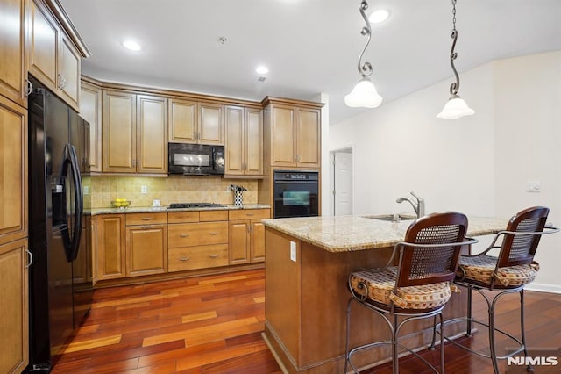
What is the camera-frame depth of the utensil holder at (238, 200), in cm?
407.0
